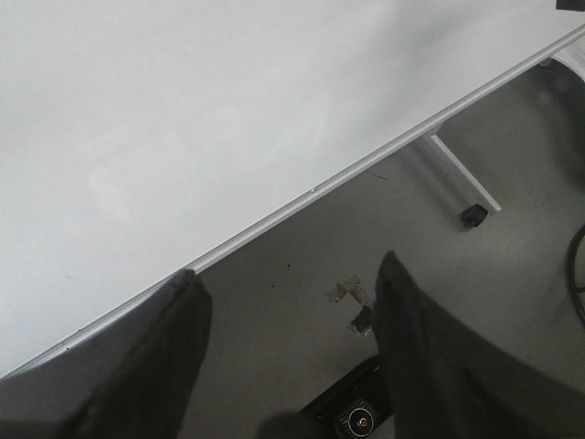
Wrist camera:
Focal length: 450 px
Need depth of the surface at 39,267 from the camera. 0.355 m
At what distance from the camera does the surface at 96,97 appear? 0.319 m
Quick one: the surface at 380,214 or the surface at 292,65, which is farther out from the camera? The surface at 380,214
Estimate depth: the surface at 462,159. 1.348 m
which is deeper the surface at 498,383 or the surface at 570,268 The surface at 570,268
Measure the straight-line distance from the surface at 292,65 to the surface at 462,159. 1.074 m
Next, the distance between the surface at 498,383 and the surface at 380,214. 1.196 m
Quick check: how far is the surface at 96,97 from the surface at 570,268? 1.329 m
